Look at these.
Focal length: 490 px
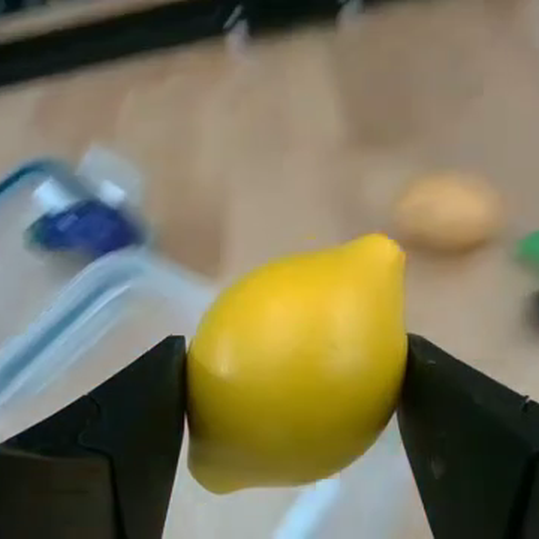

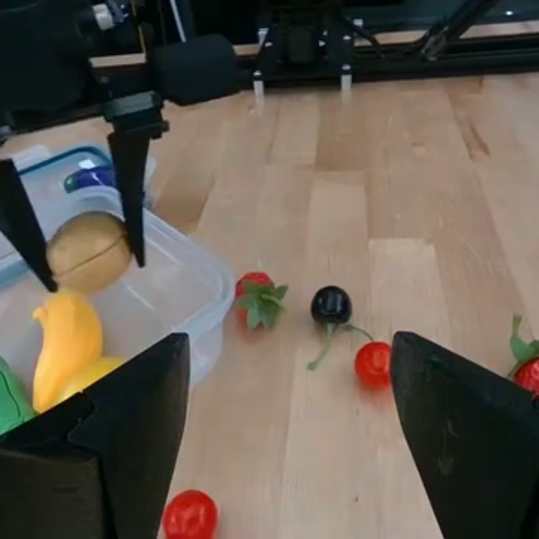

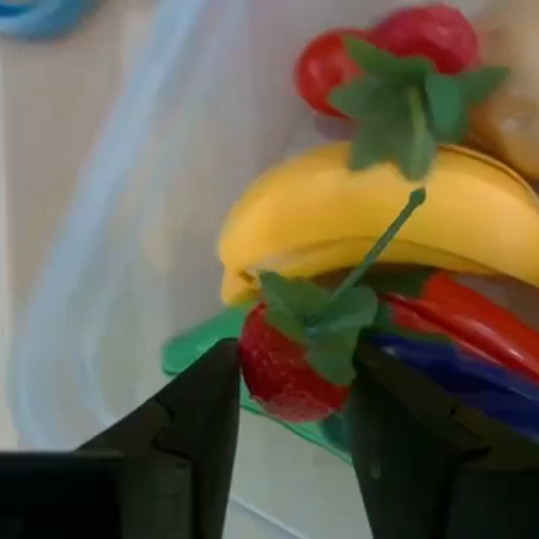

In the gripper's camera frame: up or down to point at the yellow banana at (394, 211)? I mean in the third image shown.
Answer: up
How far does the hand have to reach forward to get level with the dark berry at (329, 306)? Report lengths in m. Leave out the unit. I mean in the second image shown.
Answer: 0.18
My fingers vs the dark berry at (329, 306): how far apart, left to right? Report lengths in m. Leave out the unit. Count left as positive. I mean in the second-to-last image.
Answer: -0.04
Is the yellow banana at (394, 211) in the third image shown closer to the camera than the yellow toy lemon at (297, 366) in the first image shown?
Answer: no
